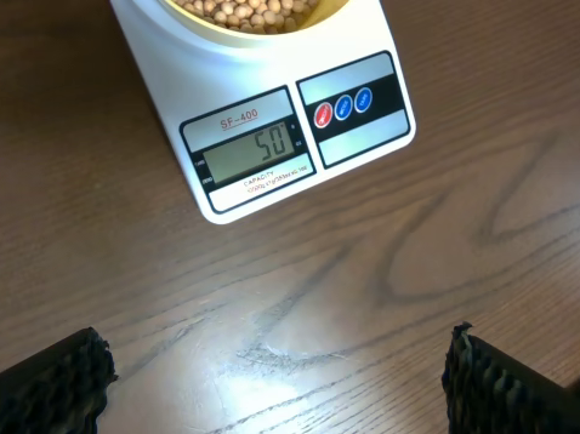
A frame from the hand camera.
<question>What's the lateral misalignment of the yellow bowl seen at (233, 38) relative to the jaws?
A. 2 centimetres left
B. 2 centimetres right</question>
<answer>A</answer>
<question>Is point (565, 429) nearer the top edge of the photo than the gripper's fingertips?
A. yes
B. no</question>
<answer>B</answer>
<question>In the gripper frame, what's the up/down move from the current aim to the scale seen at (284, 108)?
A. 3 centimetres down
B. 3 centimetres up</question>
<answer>B</answer>
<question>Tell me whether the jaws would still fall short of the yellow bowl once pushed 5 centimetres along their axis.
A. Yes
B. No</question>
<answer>A</answer>
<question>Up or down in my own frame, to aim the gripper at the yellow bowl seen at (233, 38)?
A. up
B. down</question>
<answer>A</answer>
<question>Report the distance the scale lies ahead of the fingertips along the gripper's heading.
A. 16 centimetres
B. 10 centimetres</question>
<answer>A</answer>
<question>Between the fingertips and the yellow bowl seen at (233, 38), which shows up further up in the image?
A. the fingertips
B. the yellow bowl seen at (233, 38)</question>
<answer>B</answer>
